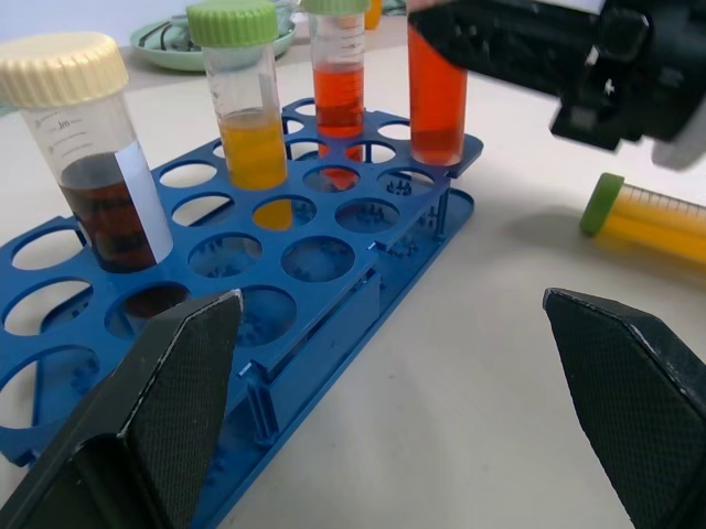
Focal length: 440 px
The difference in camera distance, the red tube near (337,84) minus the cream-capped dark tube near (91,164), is 0.10 m.
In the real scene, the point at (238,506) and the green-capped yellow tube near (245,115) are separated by 0.15 m, point to point.
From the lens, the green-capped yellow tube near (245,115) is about 0.19 m away.
